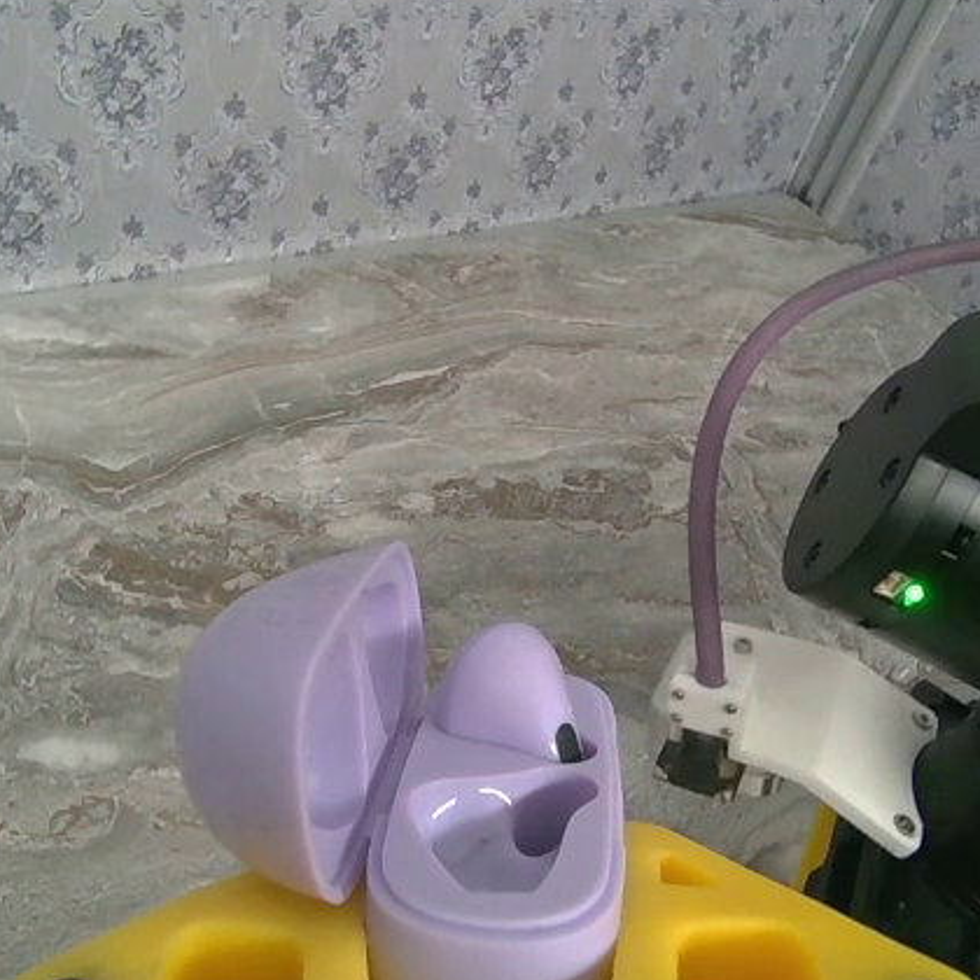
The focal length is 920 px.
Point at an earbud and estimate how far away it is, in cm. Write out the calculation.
Location: (502, 694)
Opposite edges: (446, 668), (570, 701)
Apparent size = √((570 - 446)² + (701 - 668)²) = 128 px
Actual size ≈ 1.2 cm
Depth = focal length × actual size / apparent size = 920 × 1.2 / 128 = 8.6 cm
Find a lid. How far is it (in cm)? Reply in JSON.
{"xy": [302, 689], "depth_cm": 6.8}
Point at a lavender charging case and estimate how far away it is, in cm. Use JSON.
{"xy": [327, 766], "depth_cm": 7.2}
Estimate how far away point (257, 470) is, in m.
0.427
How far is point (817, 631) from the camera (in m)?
0.437
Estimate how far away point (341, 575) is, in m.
0.083
